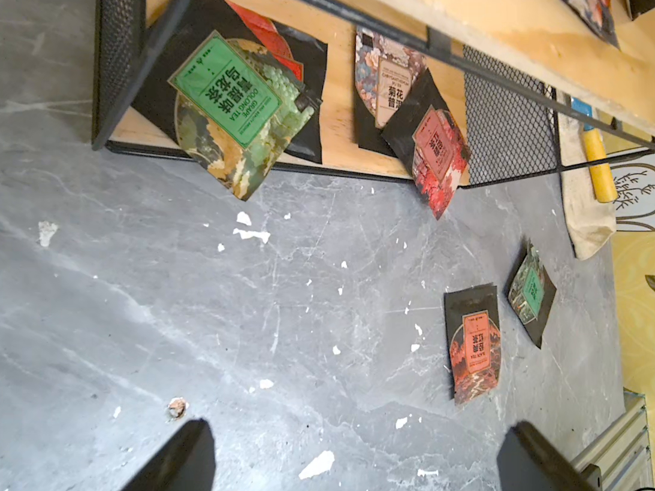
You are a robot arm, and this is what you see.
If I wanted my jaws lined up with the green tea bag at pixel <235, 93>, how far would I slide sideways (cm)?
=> From here, 6.2 cm to the left.
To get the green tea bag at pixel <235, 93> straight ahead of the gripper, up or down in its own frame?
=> It's up in the gripper's frame.
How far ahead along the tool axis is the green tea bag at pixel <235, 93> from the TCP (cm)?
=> 15.9 cm from the fingertips.
